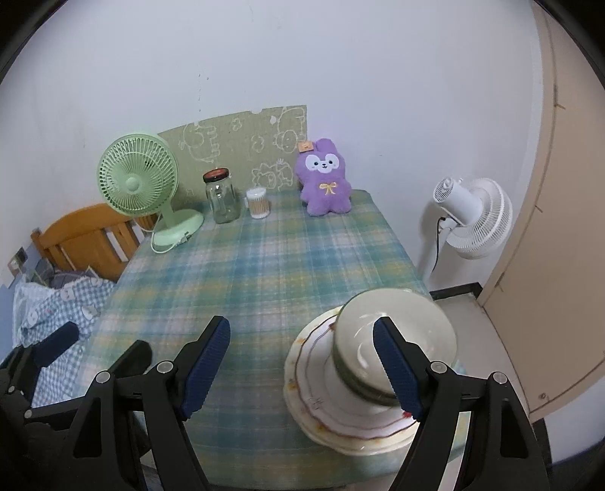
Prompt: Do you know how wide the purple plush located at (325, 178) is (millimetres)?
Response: Approximately 123mm

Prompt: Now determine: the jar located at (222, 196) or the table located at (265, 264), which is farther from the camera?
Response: The jar

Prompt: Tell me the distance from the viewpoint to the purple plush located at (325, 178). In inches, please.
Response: Approximately 22.4in

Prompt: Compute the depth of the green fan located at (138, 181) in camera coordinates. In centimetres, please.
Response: Approximately 39.9cm

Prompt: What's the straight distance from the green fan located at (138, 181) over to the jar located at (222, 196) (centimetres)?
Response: Approximately 22.0cm

